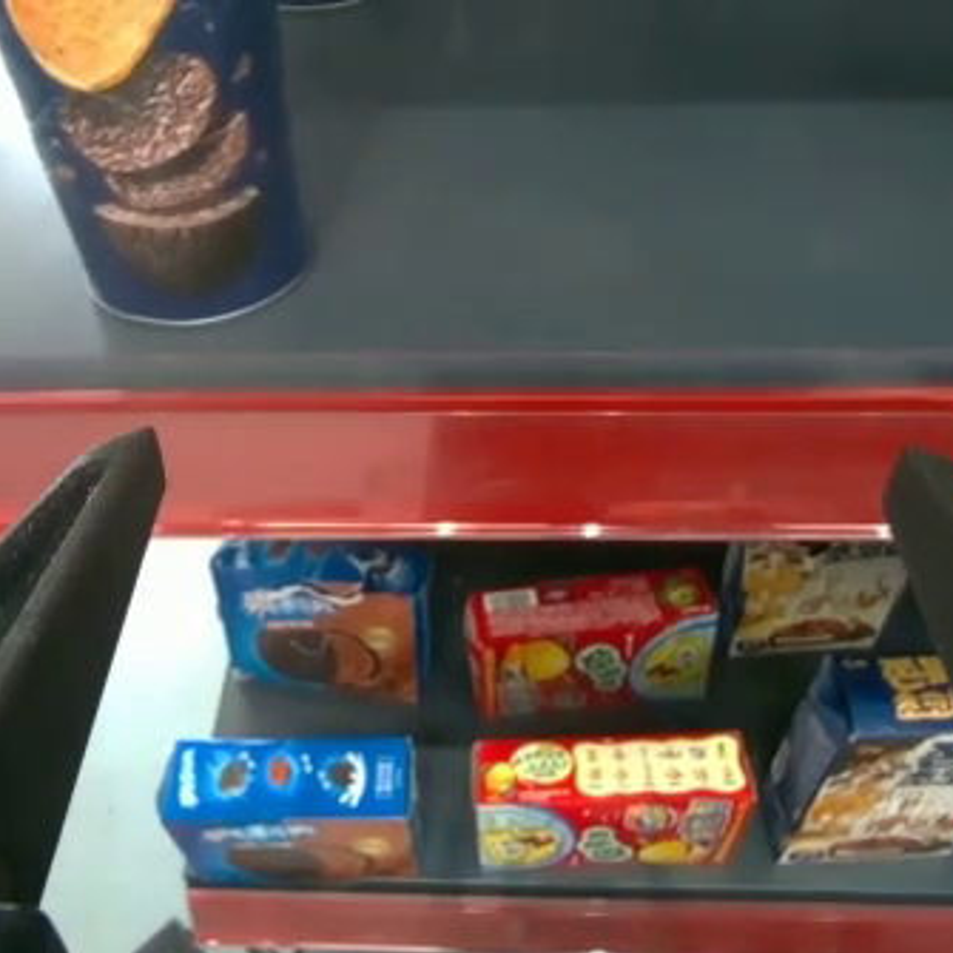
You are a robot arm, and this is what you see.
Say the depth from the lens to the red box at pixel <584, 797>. 18 in from the camera.
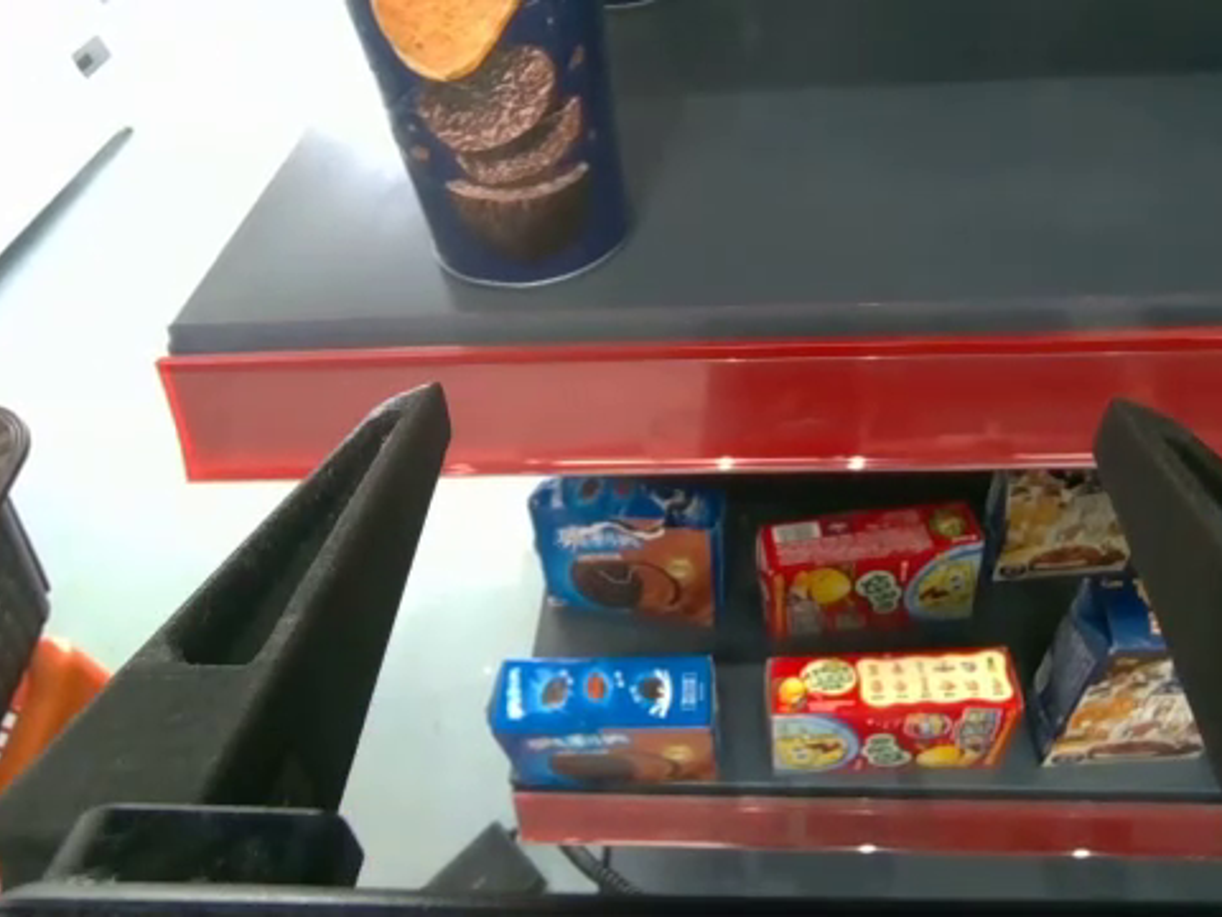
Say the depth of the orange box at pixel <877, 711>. 18 in from the camera.
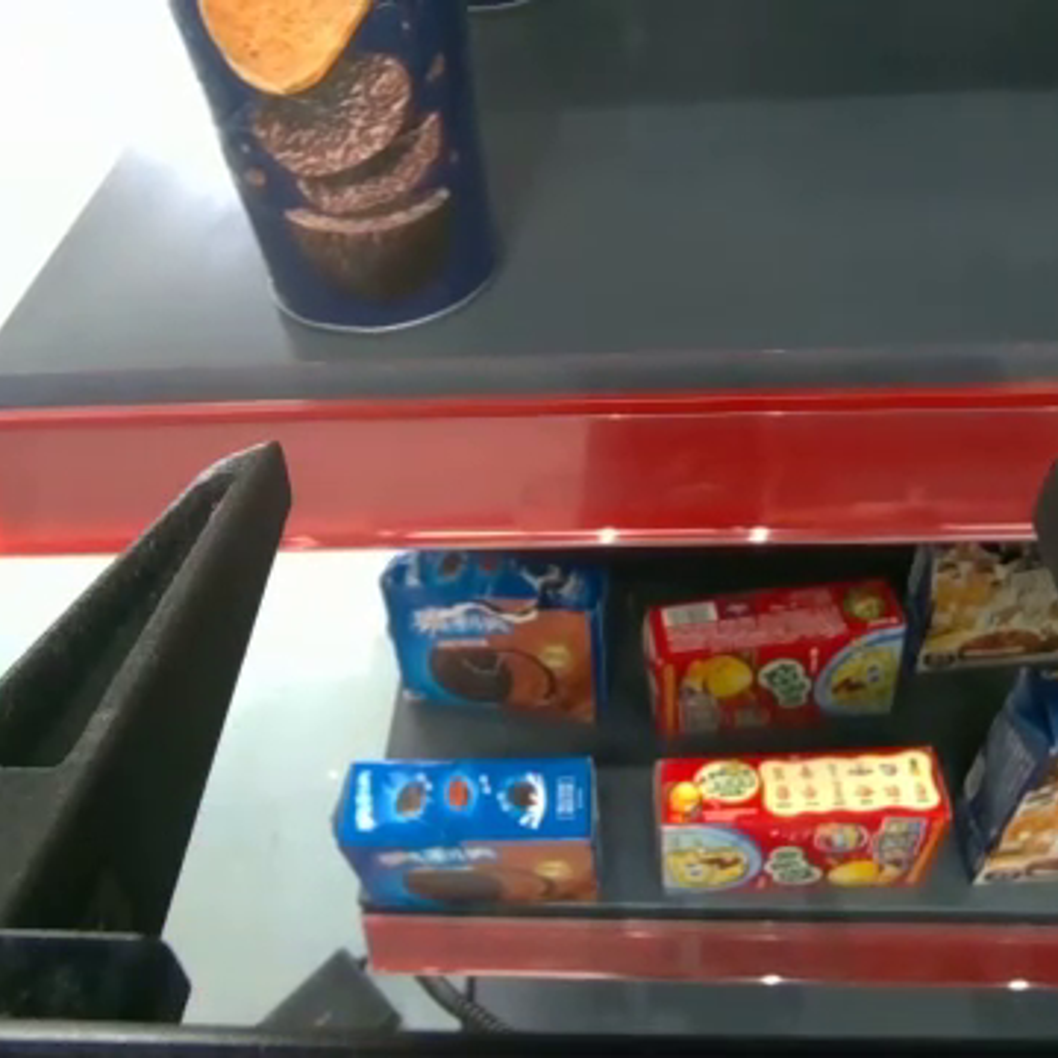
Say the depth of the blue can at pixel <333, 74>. 8 in from the camera.
